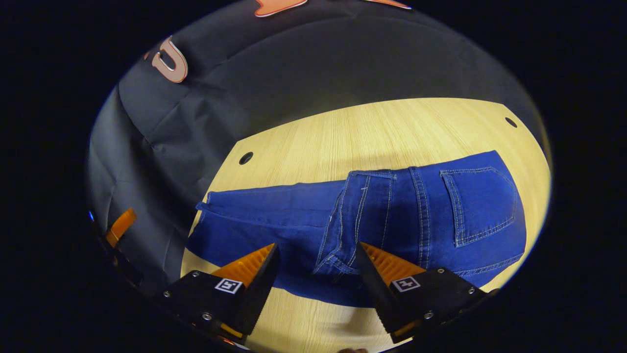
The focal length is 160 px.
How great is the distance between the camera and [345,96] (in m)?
0.40

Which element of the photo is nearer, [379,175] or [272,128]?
[379,175]

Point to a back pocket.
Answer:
(485,206)

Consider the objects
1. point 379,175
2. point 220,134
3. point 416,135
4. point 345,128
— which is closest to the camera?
point 379,175

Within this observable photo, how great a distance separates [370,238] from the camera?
0.499 feet

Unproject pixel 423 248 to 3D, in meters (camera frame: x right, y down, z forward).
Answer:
(0.112, 0.080, 0.120)

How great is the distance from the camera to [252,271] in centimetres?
9.1

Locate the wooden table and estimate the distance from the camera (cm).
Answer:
[372,132], 32.6 cm

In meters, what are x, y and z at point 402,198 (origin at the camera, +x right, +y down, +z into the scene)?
(0.103, 0.025, 0.165)

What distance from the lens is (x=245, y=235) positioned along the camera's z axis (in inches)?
9.88

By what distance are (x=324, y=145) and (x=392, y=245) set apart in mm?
287

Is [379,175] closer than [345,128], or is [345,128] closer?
[379,175]

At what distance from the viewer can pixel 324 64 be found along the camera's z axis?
30.4 cm

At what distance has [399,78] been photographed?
287mm

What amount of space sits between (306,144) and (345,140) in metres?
0.10

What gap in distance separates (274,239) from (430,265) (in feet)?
0.71

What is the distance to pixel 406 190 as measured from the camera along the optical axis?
0.17m

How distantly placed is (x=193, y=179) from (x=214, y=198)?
38.5 cm

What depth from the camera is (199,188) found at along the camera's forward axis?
2.061 ft
